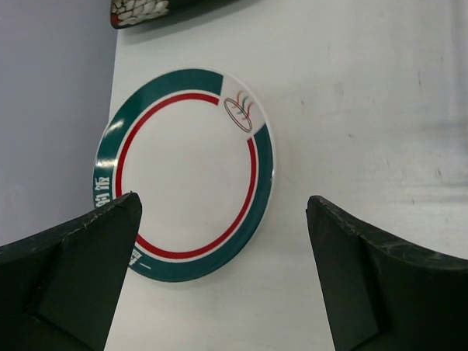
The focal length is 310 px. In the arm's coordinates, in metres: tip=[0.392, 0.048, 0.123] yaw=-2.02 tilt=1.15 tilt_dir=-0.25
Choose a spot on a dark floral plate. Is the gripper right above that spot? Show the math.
Dark floral plate: at (141, 1)
Spot straight below the gripper: (284, 216)
Offset right in the image: about -0.153 m
Offset up in the image: about 0.248 m
Image right, in the arm's axes = (cos(yaw), sin(yaw)) = (cos(-2.02), sin(-2.02)) = (-0.434, -0.901)
Image up, in the arm's axes = (-sin(yaw), cos(yaw)) = (0.901, -0.434)
Move = offset right * image right + offset up * image up = -0.153 * (-0.434, -0.901) + 0.248 * (0.901, -0.434) = (0.290, 0.030) m
New position = tip + move = (0.392, 0.048) + (0.290, 0.030) = (0.682, 0.078) m
Length of the move = sqrt(0.290^2 + 0.030^2) = 0.292 m
Lined up (within 0.02 m)? 0.292 >= 0.02, so no
